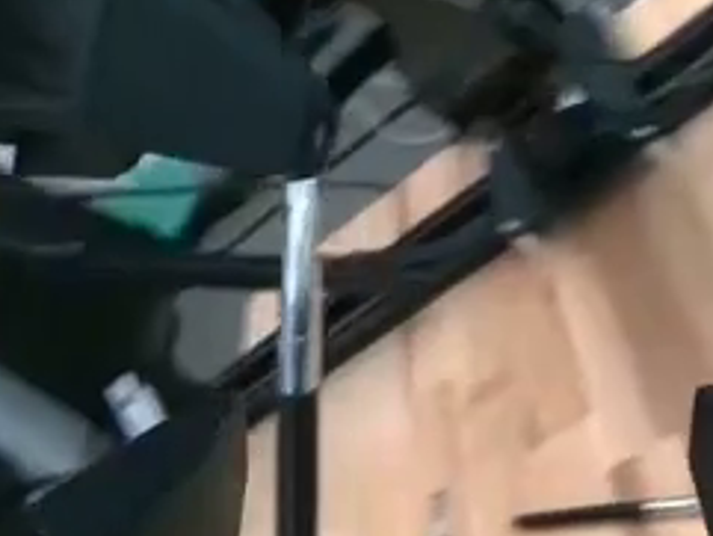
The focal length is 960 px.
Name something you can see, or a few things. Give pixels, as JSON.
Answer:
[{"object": "brush shaft", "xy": [297, 525]}]

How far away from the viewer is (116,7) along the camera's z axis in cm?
14.5

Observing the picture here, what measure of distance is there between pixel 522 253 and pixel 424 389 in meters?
0.116

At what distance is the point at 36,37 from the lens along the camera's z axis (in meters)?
0.153

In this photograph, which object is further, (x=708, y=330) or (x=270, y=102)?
(x=708, y=330)

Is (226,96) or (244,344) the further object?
(244,344)

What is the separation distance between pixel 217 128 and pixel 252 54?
0.040 ft

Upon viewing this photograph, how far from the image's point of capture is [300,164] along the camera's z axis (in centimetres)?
14.1

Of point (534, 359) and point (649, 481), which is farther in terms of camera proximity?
point (534, 359)

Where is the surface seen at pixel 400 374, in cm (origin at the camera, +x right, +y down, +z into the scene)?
(3.3, 7.5, 68.1)

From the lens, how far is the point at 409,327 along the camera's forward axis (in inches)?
27.94

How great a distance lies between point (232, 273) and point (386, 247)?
12.1cm

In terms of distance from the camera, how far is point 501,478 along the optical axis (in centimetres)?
54.2

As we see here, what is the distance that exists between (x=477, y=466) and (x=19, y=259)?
1.143ft

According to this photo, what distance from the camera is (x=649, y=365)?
51.3 cm

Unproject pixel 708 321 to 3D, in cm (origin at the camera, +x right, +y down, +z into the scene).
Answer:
(18.7, 2.8, 50.1)

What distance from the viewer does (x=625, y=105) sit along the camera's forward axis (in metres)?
0.623

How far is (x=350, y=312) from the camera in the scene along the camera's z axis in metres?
0.746
